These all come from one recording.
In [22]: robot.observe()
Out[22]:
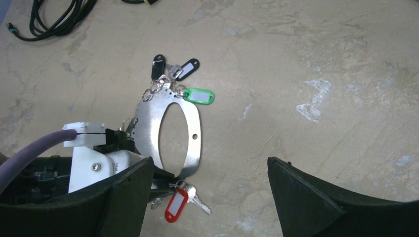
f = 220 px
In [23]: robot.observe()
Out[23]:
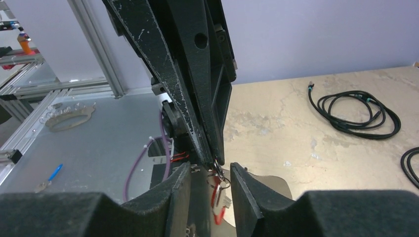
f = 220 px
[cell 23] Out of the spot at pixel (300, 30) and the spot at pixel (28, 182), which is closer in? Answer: the spot at pixel (28, 182)
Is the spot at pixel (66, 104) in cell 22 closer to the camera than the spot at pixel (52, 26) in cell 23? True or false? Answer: true
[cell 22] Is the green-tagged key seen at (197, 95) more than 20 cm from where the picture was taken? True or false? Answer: true
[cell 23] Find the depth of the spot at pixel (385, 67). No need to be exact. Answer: 75 cm
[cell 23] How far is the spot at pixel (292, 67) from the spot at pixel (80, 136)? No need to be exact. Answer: 70 cm
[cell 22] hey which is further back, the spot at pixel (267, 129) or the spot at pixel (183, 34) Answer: the spot at pixel (183, 34)
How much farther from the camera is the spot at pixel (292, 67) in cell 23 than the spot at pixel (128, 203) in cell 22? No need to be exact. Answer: 63 cm
